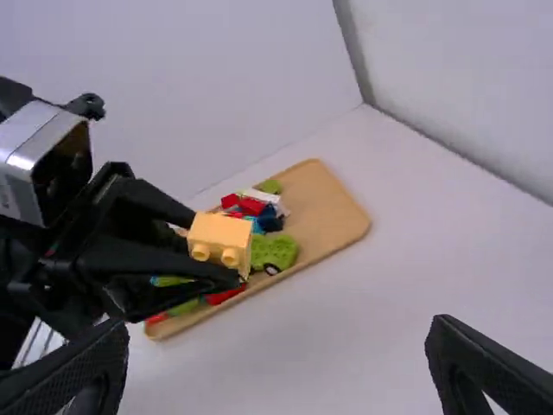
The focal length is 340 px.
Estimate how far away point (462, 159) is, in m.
0.525
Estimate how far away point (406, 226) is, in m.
0.467
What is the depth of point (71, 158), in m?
0.163
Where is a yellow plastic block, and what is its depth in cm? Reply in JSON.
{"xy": [219, 239], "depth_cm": 18.1}
